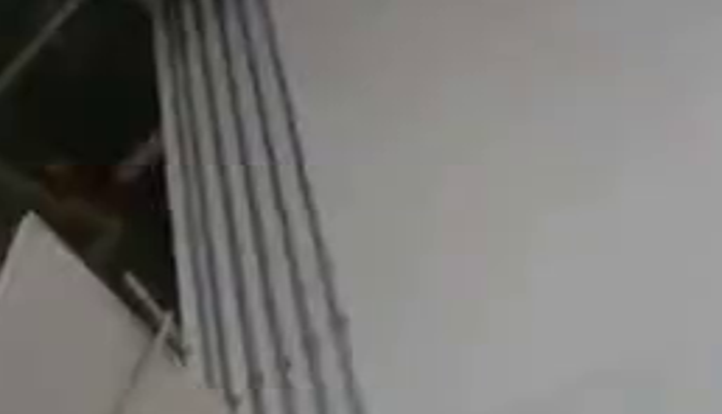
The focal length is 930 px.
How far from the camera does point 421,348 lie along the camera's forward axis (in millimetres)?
1974

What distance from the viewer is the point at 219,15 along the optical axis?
3.262 meters

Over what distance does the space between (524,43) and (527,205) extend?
448 mm

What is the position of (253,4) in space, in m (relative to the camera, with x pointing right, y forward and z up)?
(-0.342, 3.130, 0.655)

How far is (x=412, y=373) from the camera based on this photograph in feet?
6.409

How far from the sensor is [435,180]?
2.178m

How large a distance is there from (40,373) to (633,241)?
3.519 feet

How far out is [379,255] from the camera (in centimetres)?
220.2

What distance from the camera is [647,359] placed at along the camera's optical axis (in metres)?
1.585

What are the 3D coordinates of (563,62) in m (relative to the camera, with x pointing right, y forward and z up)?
(0.456, 2.064, 0.319)

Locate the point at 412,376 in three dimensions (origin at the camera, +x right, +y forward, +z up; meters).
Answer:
(0.113, 1.949, -0.362)

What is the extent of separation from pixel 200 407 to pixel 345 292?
2.263 ft

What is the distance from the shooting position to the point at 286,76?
284.8 centimetres

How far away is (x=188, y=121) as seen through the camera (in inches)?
121.91

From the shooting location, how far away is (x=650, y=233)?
5.577 feet
